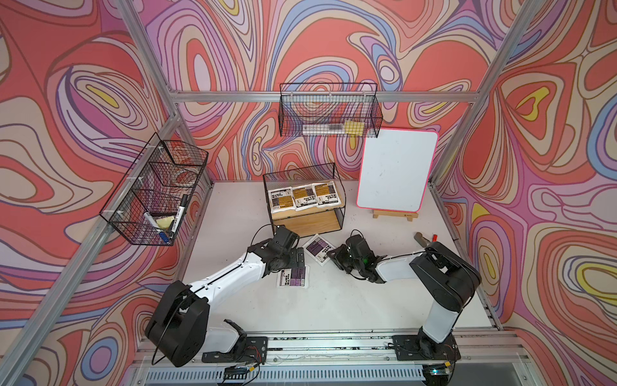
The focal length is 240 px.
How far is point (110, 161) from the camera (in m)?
0.656
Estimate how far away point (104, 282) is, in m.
0.638
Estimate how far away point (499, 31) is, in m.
0.770
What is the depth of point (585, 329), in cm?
57.6
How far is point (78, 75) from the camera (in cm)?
56.4
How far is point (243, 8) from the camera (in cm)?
73.2
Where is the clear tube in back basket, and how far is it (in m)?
(312, 129), 0.831 m
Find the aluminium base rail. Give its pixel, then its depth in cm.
(268, 359), 74.1 cm
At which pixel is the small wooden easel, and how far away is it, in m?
(409, 215), 1.030 m
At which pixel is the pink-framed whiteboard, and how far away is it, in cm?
(395, 174), 96.9 cm
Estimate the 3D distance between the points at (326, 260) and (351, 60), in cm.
74.9
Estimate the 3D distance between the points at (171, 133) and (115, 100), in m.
0.216
